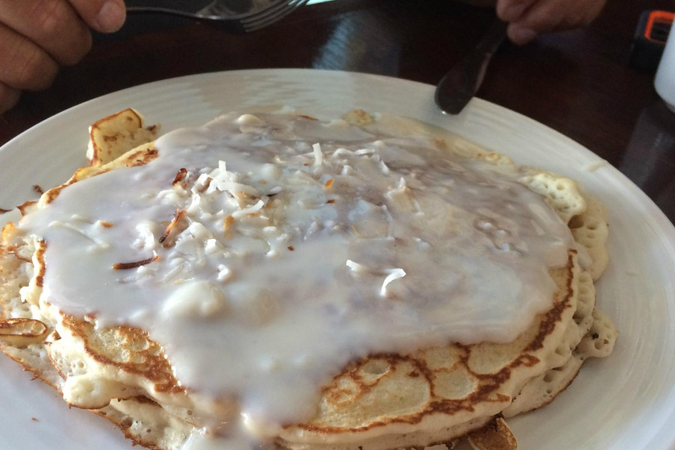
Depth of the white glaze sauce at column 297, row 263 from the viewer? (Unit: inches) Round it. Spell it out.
Eleven inches
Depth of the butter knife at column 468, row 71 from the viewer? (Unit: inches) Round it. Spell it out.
Seventeen inches
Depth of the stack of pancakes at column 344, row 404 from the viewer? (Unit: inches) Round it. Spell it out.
Ten inches
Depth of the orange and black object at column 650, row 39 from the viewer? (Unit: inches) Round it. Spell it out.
Nineteen inches
